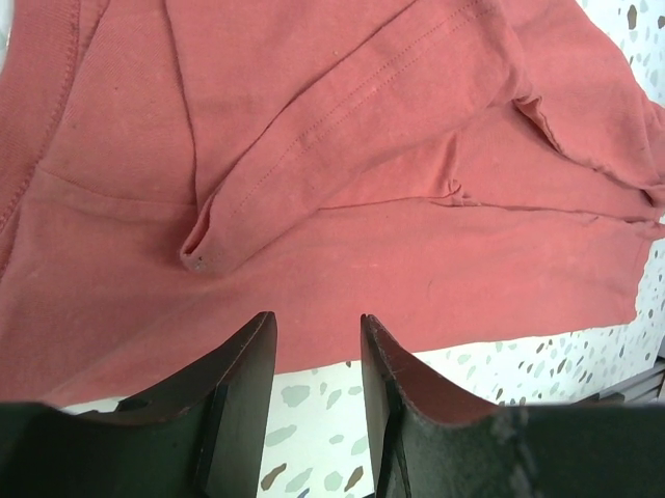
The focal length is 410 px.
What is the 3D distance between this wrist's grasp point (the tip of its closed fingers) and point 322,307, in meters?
0.084

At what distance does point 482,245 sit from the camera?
0.303 metres

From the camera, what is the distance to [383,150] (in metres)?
0.197

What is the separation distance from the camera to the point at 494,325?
336 millimetres

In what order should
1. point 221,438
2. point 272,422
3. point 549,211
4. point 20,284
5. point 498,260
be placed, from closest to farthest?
point 221,438 < point 20,284 < point 272,422 < point 498,260 < point 549,211

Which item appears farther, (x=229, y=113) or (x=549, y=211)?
(x=549, y=211)

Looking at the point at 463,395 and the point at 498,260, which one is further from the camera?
the point at 498,260

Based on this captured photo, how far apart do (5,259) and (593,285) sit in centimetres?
48.6

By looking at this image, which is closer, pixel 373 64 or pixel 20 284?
pixel 20 284

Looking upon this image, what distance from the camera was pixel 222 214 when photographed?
0.548 feet

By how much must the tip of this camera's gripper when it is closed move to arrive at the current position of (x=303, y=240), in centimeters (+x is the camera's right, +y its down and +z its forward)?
(-1.0, -3.1, 6.5)

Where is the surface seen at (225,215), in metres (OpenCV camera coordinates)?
(-0.047, -0.015, 0.168)

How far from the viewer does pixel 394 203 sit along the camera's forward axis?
241mm

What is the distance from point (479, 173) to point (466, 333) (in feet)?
0.407

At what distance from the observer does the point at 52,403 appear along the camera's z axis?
0.163m

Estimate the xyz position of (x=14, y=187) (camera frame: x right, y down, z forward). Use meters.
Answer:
(-0.115, -0.023, 0.141)

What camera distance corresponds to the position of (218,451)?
7.3 cm

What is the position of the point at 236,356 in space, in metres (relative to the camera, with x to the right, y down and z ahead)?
(-0.025, 0.025, 0.098)

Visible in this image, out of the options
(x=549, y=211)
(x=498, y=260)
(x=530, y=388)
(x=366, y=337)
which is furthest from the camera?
(x=530, y=388)

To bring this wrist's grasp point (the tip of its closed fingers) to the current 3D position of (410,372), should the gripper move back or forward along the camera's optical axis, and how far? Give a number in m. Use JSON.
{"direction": "back", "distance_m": 0.059}

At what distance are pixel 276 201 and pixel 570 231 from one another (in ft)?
0.999

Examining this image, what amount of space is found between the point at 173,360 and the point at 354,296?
0.347 ft

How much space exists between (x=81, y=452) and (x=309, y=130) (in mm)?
165

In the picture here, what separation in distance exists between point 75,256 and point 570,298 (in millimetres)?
420

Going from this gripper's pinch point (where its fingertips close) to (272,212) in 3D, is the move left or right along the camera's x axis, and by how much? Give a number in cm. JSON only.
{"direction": "left", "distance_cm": 2.2}

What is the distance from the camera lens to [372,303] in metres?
0.253

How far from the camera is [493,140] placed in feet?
0.922
